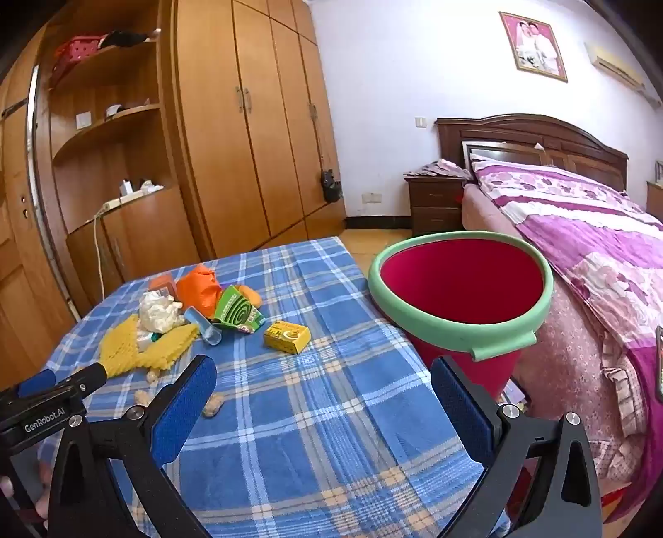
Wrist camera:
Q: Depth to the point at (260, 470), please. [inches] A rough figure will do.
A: 5 in
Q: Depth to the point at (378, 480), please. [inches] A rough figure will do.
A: 5 in
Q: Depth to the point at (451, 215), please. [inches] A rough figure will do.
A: 67 in
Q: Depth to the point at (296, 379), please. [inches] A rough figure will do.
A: 8 in
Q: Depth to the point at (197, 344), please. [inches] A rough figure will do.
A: 11 in
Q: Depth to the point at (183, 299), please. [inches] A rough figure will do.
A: 13 in
